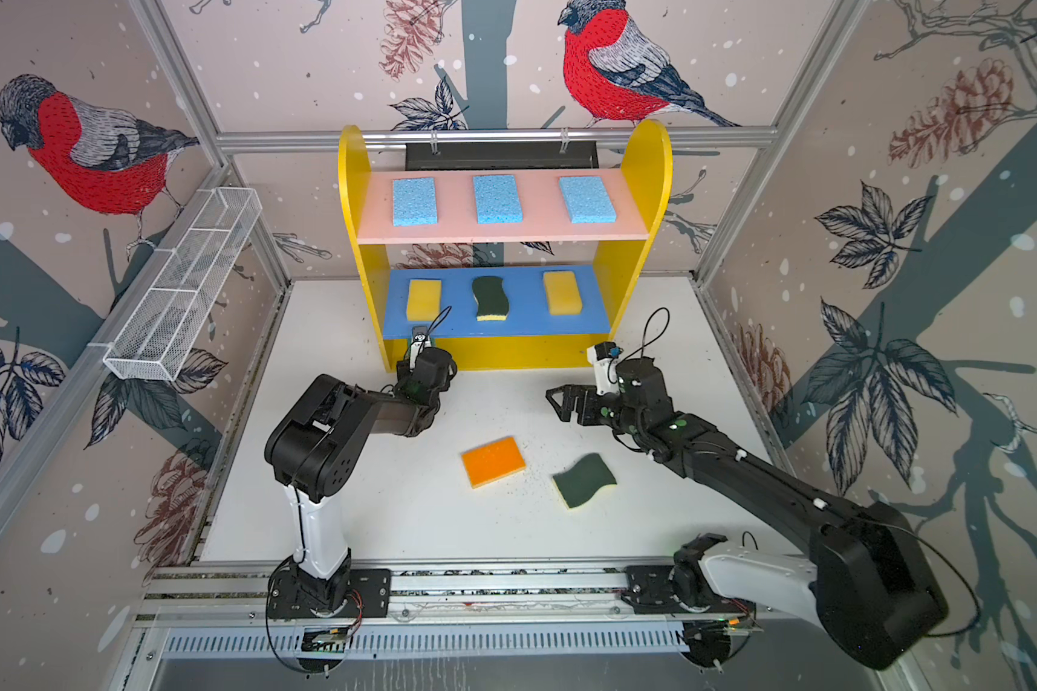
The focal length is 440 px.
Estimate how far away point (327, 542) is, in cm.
60.5
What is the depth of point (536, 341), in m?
1.07
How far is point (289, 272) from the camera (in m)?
1.26
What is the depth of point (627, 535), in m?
0.81
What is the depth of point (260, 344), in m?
1.16
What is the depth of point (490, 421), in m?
0.96
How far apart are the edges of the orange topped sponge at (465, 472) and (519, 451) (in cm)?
11.7
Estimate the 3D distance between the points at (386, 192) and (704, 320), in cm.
86.8
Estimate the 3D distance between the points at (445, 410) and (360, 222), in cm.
44.7
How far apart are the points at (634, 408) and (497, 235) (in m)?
0.35
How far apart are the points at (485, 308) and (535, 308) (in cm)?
11.0
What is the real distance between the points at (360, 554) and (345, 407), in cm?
39.2
